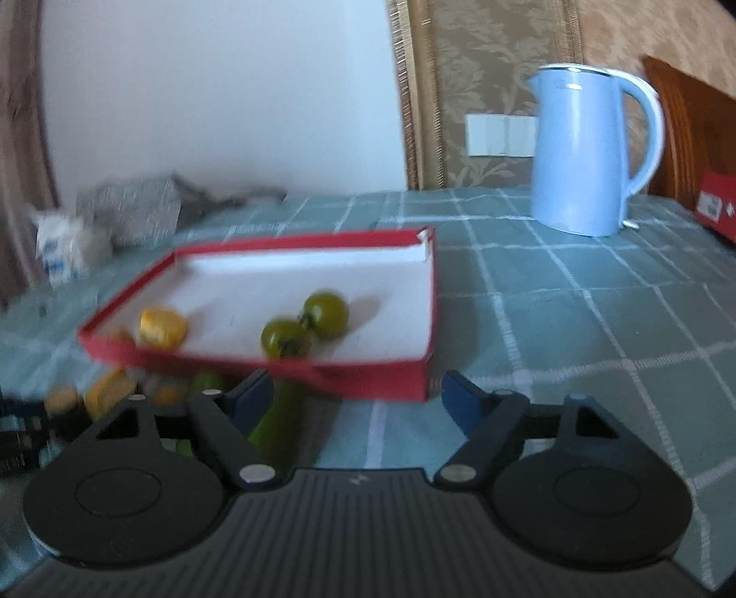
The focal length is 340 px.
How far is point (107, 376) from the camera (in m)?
0.198
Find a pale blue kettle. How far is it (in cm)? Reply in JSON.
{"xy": [583, 187], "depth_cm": 36.2}
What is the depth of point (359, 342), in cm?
24.8
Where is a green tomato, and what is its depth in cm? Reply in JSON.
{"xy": [284, 339], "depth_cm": 21.9}
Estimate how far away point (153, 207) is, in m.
0.545
